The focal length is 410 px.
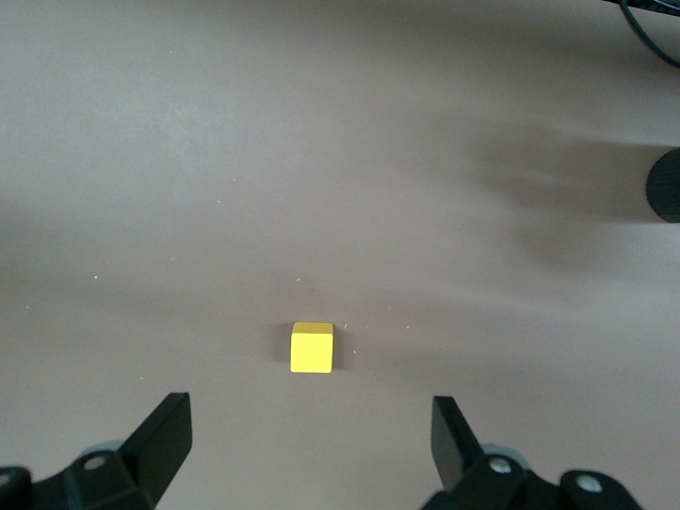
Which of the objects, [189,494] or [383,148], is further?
[189,494]

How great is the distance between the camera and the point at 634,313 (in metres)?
0.534

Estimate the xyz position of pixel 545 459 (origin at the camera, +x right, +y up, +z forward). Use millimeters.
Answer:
(278, -278, 558)

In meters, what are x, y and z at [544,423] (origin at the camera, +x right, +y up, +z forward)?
(0.273, -0.226, 0.552)

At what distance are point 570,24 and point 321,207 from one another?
375 mm

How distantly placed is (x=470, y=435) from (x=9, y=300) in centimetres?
63.3

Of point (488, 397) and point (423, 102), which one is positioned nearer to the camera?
point (423, 102)

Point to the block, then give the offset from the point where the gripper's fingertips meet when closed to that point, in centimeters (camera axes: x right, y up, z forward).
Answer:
(311, 347), offset (-2.6, -4.9, 32.4)

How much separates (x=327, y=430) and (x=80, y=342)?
35.1 centimetres

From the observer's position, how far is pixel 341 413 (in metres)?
0.552

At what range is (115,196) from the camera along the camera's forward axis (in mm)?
521

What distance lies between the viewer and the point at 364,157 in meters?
0.514

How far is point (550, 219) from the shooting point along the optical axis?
52.1cm

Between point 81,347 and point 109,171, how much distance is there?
0.238 meters

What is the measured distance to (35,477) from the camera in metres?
0.564

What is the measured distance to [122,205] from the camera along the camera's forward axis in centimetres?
52.2

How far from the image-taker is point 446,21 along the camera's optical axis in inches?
19.46
